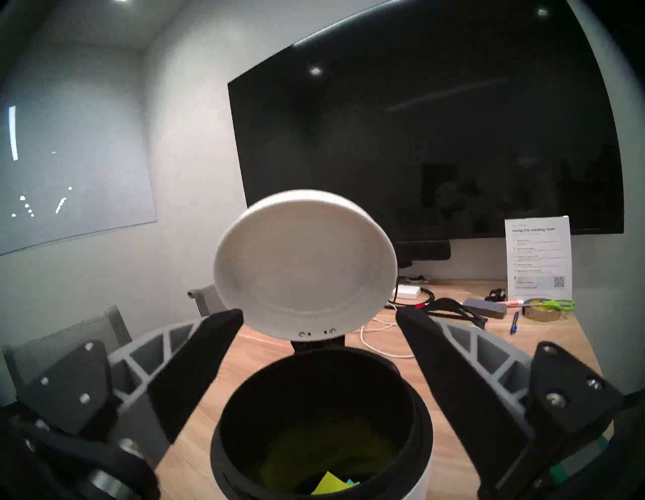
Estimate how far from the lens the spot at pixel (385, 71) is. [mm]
857 millimetres
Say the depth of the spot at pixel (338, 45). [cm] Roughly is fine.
92 centimetres
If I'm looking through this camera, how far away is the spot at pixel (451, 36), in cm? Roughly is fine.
71 centimetres
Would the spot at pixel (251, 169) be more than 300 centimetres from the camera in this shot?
no
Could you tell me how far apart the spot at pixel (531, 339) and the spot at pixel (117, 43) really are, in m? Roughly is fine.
3.57 metres
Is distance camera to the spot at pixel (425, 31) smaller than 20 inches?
no
